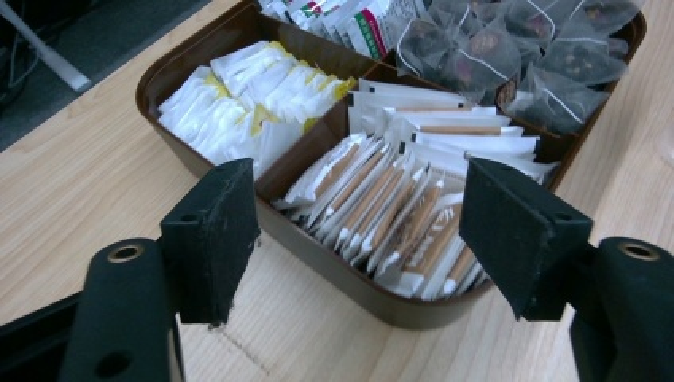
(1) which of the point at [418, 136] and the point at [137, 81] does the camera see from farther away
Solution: the point at [137, 81]
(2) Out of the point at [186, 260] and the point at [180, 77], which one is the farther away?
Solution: the point at [180, 77]
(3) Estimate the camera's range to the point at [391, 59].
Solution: about 9.3 inches
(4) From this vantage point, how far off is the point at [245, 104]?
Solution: about 9.9 inches
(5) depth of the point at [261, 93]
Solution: about 9.9 inches
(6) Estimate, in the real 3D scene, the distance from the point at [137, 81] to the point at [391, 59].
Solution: about 10.0 inches
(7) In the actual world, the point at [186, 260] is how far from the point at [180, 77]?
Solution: about 8.9 inches
